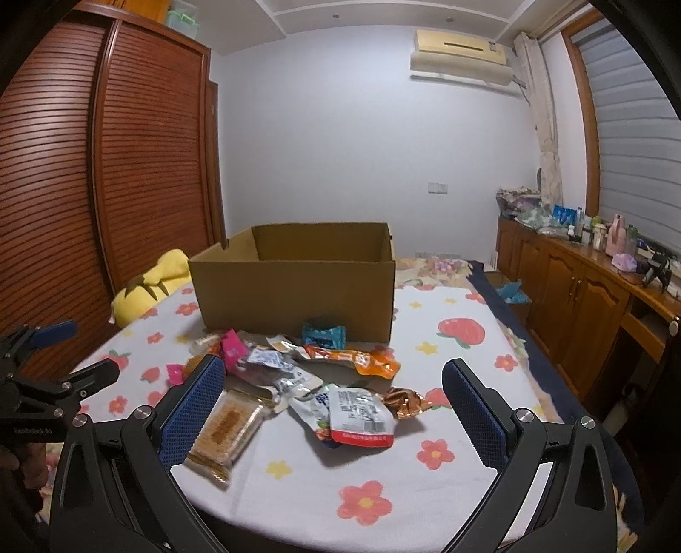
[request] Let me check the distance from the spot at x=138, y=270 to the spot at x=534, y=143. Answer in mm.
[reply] Roughly 2970 mm.
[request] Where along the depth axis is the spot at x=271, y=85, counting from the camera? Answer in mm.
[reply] Roughly 1823 mm.
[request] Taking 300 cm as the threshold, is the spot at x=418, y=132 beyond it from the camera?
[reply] No.
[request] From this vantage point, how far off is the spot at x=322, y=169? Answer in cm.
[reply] Roughly 208.2 cm.
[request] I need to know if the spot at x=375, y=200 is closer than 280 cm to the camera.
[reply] Yes.
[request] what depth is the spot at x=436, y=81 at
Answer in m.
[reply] Roughly 1.601 m.
